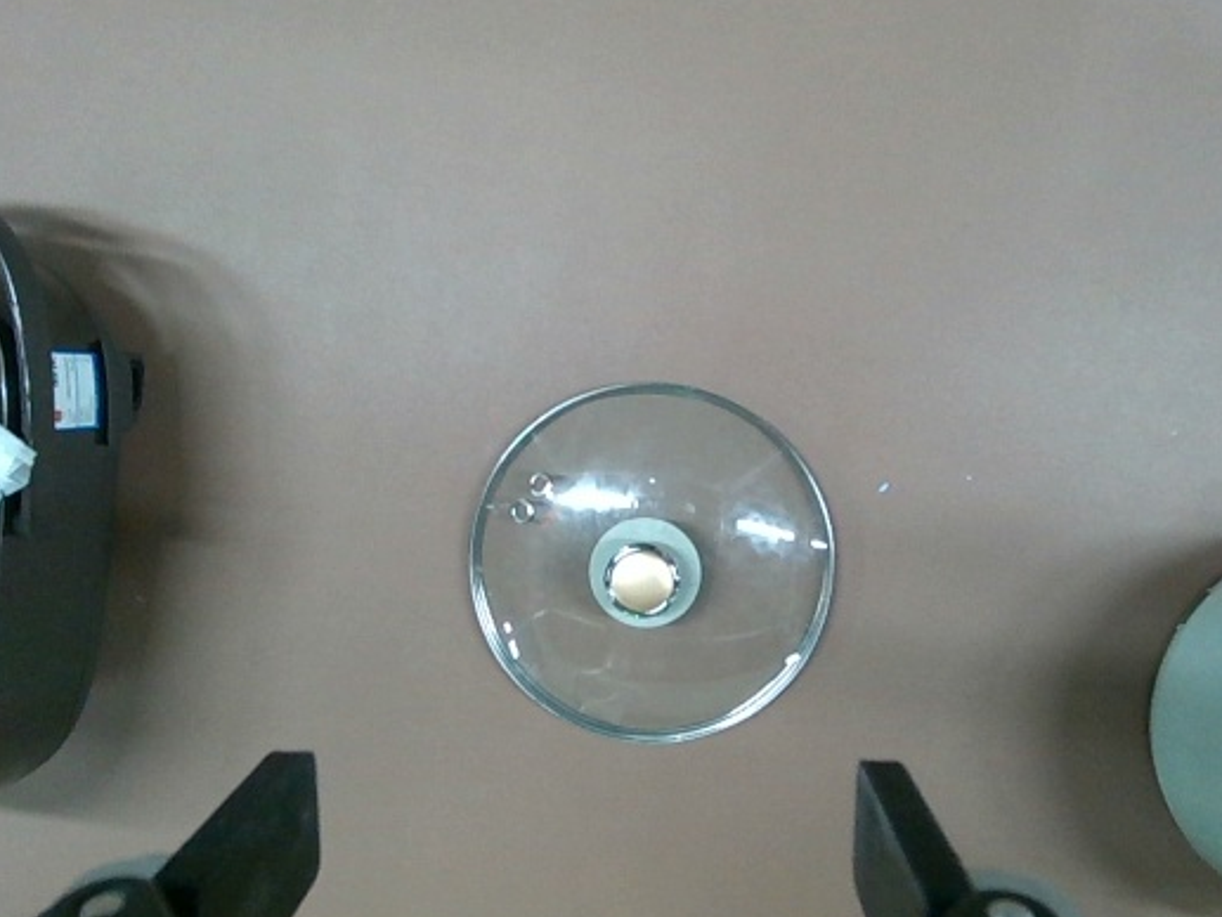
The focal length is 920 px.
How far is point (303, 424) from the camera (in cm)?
61.9
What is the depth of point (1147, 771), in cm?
60.5
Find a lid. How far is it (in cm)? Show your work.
Position in the image: (651, 537)
Opposite edges: (471, 562), (833, 562)
Apparent span = 833 - 471 = 362 px
Physical span ≈ 24.2 cm
Depth = focal length · physical span / apparent span = 920 · 24.2 / 362 = 61.5 cm
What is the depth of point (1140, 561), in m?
0.60
